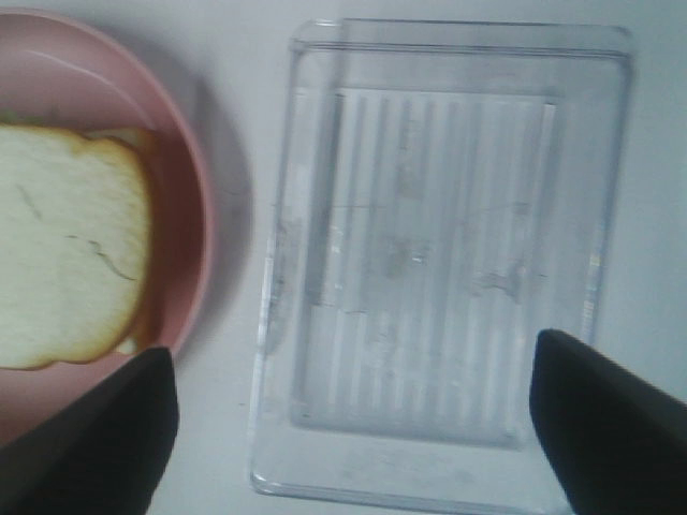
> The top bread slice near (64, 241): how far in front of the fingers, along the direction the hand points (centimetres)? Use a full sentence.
Depth-wise, along the approach, the top bread slice near (64, 241) lies in front of the fingers by 11.1 cm.
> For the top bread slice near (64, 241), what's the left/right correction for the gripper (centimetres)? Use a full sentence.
Laterally, the top bread slice near (64, 241) lies away from the gripper tips by 11.4 cm left.
